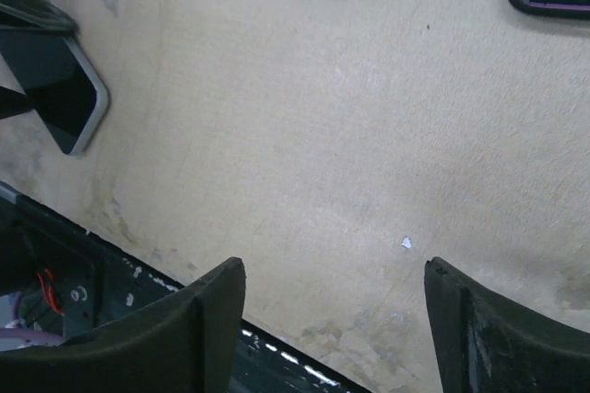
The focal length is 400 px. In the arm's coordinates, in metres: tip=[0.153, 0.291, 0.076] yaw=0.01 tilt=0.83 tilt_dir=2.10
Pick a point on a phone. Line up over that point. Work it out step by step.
Phone: at (62, 84)
Spot straight below the gripper: (397, 231)
Offset right in the picture ≈ -0.256 m
Offset up in the picture ≈ 0.090 m
Picture right, in the arm's axes = (cos(yaw), sin(yaw)) = (cos(0.01), sin(0.01)) = (1.000, 0.010)
Picture up, in the arm's axes = (-sin(yaw), cos(yaw)) = (-0.010, 1.000)
Move = offset right * picture right + offset up * picture up = -0.256 * (1.000, 0.010) + 0.090 * (-0.010, 1.000) = (-0.257, 0.087) m
Target = tip + move = (0.153, 0.291) + (-0.257, 0.087) = (-0.104, 0.378) m
Length of the move = sqrt((-0.257)^2 + 0.087^2) = 0.271 m
Lined up to begin with (within 0.02 m)? 0.271 >= 0.02, so no
